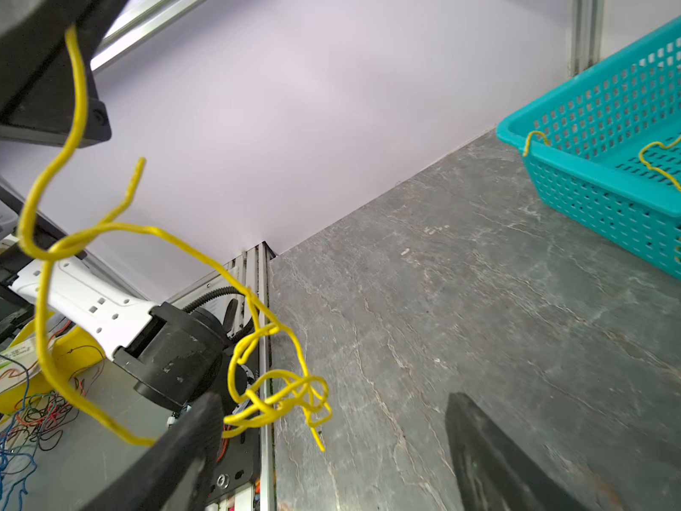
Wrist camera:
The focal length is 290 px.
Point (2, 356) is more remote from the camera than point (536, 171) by 7.6 in.
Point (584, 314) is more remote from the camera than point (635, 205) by 1.4 in.
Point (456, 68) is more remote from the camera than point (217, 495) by 8.7 in.
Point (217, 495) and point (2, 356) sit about 21.8 in from each other.
